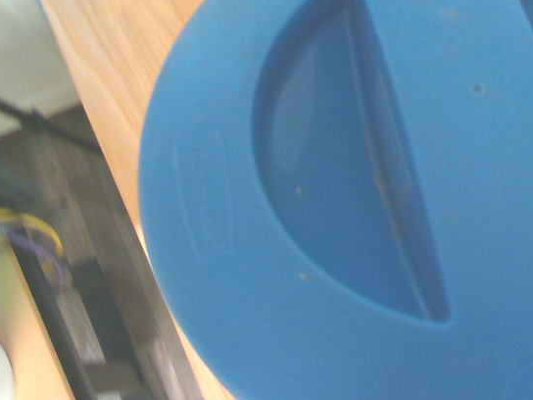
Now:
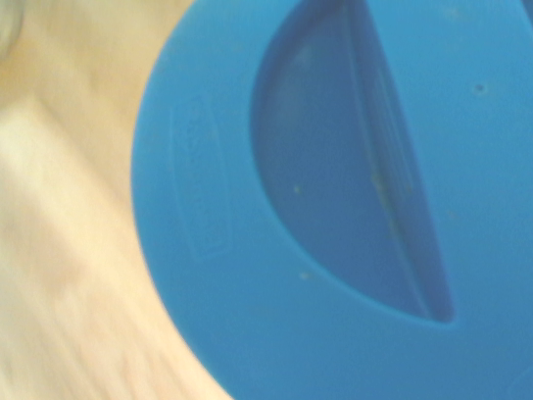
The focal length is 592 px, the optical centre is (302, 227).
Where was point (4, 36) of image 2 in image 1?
out of view
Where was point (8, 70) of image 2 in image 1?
out of view
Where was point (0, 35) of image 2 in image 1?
out of view
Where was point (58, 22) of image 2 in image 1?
out of view
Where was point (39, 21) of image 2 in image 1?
out of view
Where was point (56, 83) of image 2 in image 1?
out of view
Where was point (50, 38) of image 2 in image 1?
out of view
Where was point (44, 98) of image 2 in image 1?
out of view
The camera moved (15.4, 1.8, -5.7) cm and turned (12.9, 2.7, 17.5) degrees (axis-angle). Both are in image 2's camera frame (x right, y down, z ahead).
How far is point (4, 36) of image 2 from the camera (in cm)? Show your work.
Match in image 1: out of view, so can't triangulate
Estimated depth ≈ 64.7 cm
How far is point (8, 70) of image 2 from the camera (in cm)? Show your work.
Match in image 1: out of view, so can't triangulate
Estimated depth ≈ 65.0 cm
